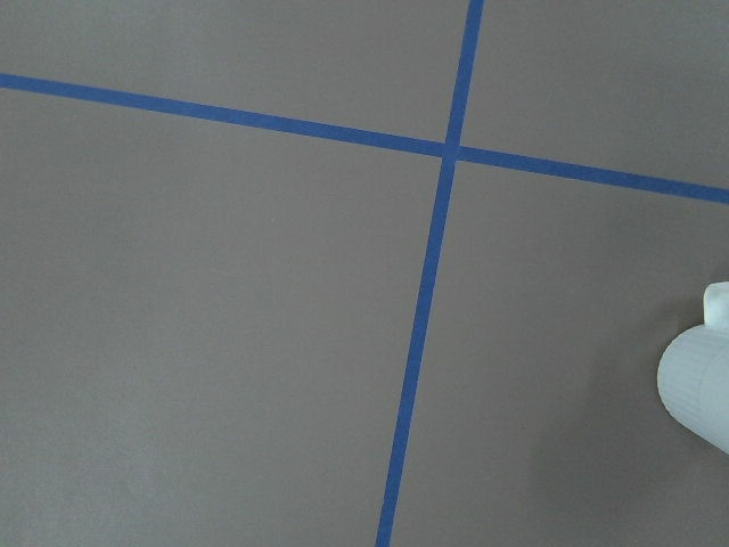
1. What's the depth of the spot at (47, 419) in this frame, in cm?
roughly 38 cm
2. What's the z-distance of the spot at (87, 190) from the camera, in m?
roughly 0.38 m
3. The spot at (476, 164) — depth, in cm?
roughly 37 cm
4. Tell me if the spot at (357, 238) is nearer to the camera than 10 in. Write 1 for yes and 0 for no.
0
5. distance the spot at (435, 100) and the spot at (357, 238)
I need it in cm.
roughly 11 cm
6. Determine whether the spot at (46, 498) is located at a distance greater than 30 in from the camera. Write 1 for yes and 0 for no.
0
